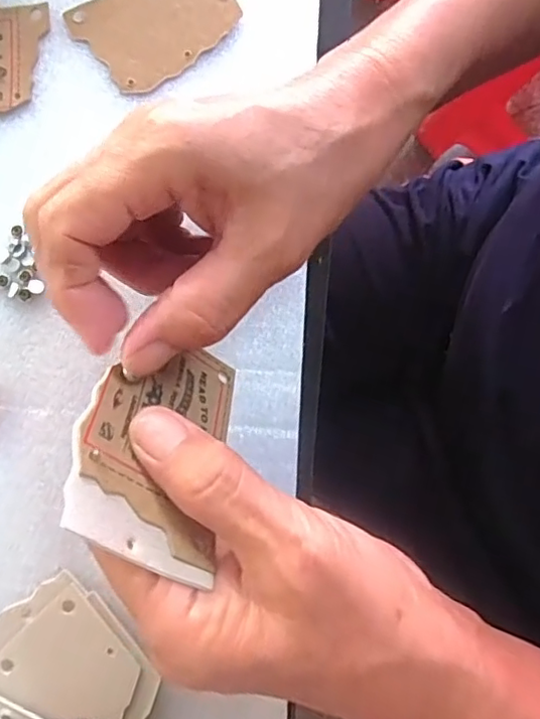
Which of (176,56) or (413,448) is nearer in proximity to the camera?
(176,56)

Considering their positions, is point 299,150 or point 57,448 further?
point 57,448

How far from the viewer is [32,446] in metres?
0.251

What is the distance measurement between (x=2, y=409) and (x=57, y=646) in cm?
9.5

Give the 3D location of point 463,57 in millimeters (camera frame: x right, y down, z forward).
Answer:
(70, -108, 204)

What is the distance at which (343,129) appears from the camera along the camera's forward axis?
181 mm

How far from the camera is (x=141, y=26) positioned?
10.17 inches

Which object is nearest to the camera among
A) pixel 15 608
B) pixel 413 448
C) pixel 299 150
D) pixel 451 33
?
pixel 299 150

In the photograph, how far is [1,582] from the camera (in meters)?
0.248

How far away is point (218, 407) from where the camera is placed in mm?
227

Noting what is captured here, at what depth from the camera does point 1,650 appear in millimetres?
241

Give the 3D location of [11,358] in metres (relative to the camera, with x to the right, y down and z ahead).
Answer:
(-0.114, 0.000, 0.251)

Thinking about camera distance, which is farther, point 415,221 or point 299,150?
point 415,221

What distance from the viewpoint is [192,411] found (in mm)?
216

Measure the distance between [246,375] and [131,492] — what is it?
8.7 centimetres

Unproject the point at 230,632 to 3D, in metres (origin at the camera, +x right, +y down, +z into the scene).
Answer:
(-0.012, 0.075, 0.179)

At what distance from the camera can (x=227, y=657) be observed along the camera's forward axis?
0.587 feet

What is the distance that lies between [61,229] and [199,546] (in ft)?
0.348

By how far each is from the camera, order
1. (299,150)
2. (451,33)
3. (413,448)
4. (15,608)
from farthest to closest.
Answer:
(413,448)
(15,608)
(451,33)
(299,150)

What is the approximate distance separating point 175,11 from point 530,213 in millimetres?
250

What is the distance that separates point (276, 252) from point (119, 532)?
0.094m

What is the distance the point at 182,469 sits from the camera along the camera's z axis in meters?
0.180

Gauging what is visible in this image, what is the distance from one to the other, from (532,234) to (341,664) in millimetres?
283
